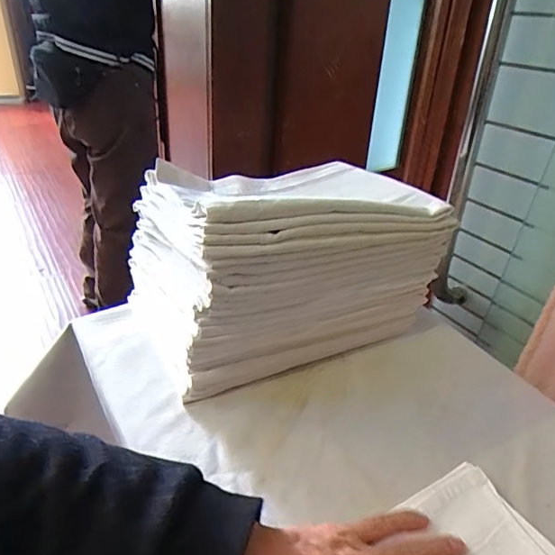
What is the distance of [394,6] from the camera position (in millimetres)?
1655

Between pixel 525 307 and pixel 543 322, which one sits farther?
pixel 525 307

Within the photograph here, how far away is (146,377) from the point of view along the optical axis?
503 mm

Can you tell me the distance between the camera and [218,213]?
40.2cm

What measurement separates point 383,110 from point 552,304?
142.5 centimetres

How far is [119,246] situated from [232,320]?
1.065 metres

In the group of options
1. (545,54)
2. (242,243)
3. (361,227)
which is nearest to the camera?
(242,243)

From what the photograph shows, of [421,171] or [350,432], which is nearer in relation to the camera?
[350,432]

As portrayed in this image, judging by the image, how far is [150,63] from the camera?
1.184m

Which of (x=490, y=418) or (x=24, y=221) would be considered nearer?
(x=490, y=418)

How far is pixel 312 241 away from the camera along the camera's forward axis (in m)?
0.446

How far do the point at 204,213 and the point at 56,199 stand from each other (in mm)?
2022

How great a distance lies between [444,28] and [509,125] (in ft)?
0.701

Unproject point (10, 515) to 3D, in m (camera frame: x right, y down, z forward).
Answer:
(-0.145, 0.129, 0.278)

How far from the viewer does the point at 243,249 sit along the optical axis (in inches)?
16.19

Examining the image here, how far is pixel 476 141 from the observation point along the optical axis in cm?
60.3

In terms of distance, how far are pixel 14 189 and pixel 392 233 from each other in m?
2.284

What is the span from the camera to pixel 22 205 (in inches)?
87.91

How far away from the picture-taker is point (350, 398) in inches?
19.74

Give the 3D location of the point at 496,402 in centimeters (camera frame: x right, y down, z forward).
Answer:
(21.5, 12.2, 49.9)

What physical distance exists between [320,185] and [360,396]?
25.1 centimetres

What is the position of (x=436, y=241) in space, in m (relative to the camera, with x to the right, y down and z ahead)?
(0.163, -0.037, 0.520)

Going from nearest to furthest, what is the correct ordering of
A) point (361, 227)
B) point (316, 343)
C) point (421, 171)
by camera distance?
point (361, 227) < point (316, 343) < point (421, 171)
